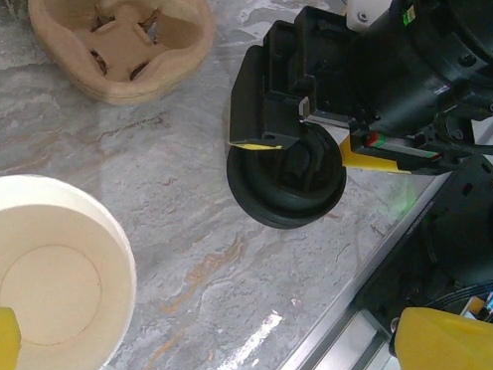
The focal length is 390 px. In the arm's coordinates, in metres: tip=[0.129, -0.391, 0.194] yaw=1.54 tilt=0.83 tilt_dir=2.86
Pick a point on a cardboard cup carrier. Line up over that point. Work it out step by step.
Cardboard cup carrier: pixel (117, 34)
Spot straight below the gripper: (136, 326)
Offset right in the image ~ -0.028 m
Offset up in the image ~ 0.205 m
Image right, in the arm's axes = (cos(yaw), sin(yaw)) = (cos(1.54), sin(1.54)) = (0.031, 1.000)
Image up, in the arm's axes = (-sin(yaw), cos(yaw)) = (-1.000, 0.031)
Move = offset right * image right + offset up * image up = -0.028 * (0.031, 1.000) + 0.205 * (-1.000, 0.031) = (-0.206, -0.022) m
New position = tip + move = (0.129, -0.391) + (-0.206, -0.022) = (-0.077, -0.413) m
Distance to move = sqrt((-0.206)**2 + (-0.022)**2) = 0.207 m
Lined up before the move (within 0.02 m)? 0.207 >= 0.02, so no
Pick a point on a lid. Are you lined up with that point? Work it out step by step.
Lid: pixel (286, 193)
Spot straight below the gripper: (136, 326)
Offset right in the image ~ 0.095 m
Offset up in the image ~ 0.087 m
Image right, in the arm's axes = (cos(yaw), sin(yaw)) = (cos(1.54), sin(1.54)) = (0.031, 1.000)
Image up, in the arm's axes = (-sin(yaw), cos(yaw)) = (-1.000, 0.031)
Move = offset right * image right + offset up * image up = 0.095 * (0.031, 1.000) + 0.087 * (-1.000, 0.031) = (-0.084, 0.098) m
New position = tip + move = (0.129, -0.391) + (-0.084, 0.098) = (0.045, -0.293) m
Distance to move = sqrt((-0.084)**2 + 0.098**2) = 0.129 m
Lined up (within 0.02 m)? 0.129 >= 0.02, so no
